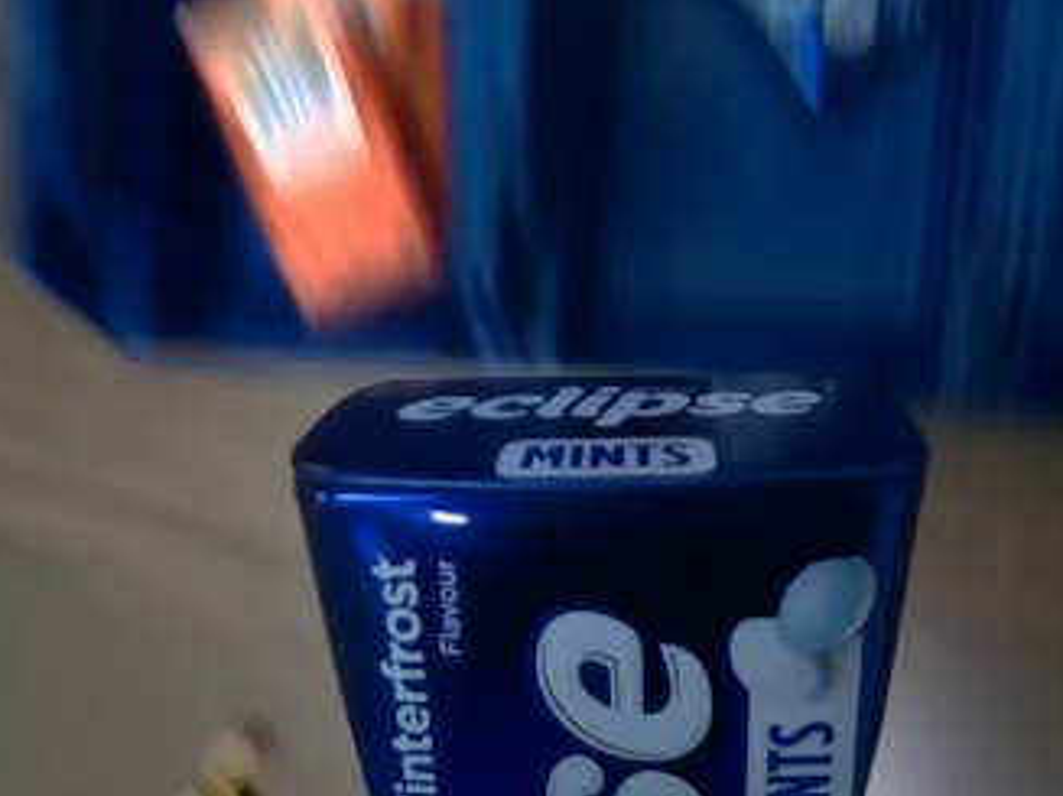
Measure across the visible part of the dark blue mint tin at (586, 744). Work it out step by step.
Real size ~ 3.1 cm
Endpoints: (355, 744), (872, 744)
Apparent size = 872 - 355 = 517 px
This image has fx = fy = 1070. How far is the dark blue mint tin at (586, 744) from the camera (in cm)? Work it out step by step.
Distance = focal length * real size / apparent size = 1070 * 3.1 / 517 = 6.4 cm
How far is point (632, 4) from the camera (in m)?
0.26
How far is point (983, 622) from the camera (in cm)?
26.9
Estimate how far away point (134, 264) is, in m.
0.24
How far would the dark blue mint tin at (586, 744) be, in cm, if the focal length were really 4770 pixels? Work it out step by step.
Distance = focal length * real size / apparent size = 4770 * 3.1 / 517 = 28.6 cm
